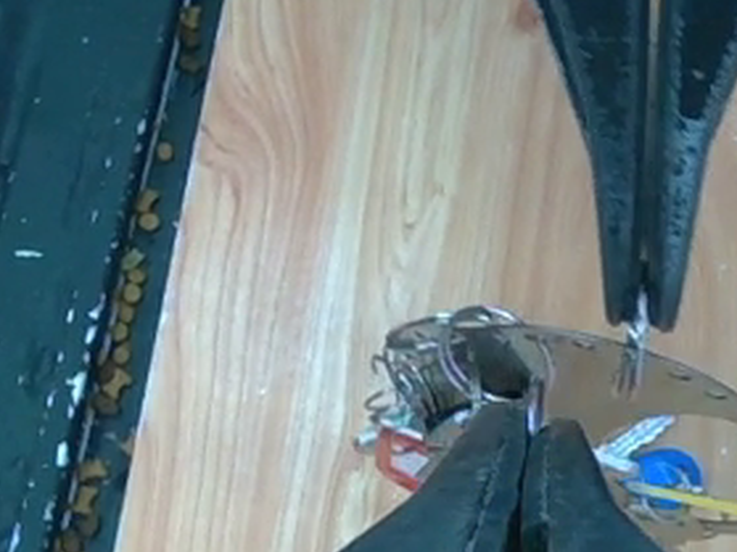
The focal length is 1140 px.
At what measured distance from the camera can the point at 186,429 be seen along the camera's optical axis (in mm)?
399

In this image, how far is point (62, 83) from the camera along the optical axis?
1.436 ft

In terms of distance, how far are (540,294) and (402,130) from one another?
8.1 cm

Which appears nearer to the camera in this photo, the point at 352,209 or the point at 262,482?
the point at 262,482

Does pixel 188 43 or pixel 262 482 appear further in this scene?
pixel 188 43

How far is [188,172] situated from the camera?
0.43 metres

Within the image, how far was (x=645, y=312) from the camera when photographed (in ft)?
0.59

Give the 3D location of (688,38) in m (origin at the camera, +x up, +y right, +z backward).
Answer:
(0.032, 0.043, -0.147)

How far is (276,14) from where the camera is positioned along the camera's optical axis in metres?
0.45

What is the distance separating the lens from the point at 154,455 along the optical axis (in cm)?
39.6

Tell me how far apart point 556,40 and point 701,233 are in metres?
0.28

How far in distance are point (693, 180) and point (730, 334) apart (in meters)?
0.26

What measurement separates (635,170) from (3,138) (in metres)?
0.32

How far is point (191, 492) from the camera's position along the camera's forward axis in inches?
15.44

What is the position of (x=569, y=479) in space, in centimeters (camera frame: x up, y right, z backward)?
(-2.1, 2.1, -11.6)

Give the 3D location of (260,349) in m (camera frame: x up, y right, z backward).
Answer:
(-0.026, -0.035, -0.407)

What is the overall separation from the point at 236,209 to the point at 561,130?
4.89 inches

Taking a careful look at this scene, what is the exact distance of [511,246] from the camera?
1.366 ft

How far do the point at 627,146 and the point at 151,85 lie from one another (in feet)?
1.00

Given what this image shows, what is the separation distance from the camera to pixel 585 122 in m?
0.16
